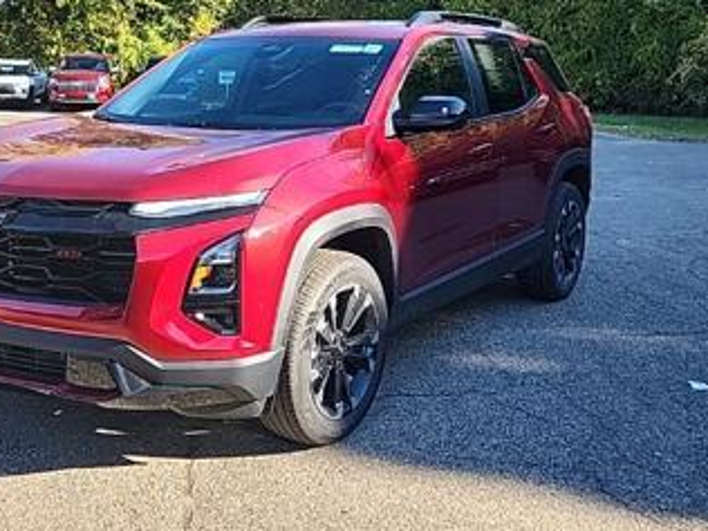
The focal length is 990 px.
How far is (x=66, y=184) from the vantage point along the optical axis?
352 cm

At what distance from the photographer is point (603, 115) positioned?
26818mm

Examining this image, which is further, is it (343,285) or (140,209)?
(343,285)

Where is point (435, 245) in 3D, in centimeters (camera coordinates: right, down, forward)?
(39, -10, 485)

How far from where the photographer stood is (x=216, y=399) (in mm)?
3568

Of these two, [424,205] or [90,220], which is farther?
[424,205]

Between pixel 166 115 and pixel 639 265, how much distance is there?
418 centimetres

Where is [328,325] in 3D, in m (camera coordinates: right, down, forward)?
(-0.11, 0.24, 4.04)

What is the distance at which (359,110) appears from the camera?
443cm

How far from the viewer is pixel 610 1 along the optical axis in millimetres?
27128

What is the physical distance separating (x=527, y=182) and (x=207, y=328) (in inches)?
111

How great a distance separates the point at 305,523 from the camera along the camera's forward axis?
3.44 m

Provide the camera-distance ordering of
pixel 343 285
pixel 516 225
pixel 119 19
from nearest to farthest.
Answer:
pixel 343 285, pixel 516 225, pixel 119 19

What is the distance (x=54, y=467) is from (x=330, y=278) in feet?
4.21

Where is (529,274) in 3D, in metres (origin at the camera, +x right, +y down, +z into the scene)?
(1.09, 0.05, 6.26)

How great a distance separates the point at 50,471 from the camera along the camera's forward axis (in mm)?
3749

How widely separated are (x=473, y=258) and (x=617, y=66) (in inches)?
931

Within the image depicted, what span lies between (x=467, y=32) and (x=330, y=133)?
1689mm

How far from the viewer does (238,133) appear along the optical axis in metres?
4.20

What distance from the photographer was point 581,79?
28385 millimetres

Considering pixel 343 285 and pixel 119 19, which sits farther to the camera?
pixel 119 19

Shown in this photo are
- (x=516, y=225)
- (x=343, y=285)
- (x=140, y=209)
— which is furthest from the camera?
(x=516, y=225)

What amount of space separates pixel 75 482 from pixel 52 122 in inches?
76.8
